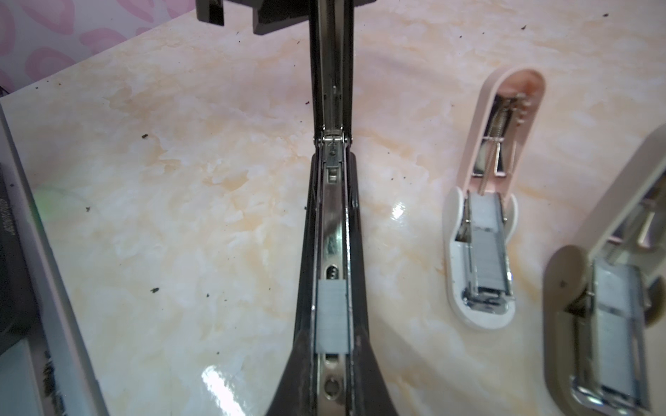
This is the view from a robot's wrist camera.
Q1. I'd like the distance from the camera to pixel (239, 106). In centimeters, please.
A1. Close to 22.6 cm.

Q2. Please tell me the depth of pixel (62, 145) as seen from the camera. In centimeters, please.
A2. Depth: 21.8 cm.

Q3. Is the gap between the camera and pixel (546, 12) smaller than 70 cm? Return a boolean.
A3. true

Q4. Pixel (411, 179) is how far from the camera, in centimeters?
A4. I'd estimate 16.3 cm.

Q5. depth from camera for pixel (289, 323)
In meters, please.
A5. The camera is 0.122 m from pixel (289, 323).

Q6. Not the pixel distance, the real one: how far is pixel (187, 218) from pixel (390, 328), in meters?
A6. Around 0.145 m, point to point.

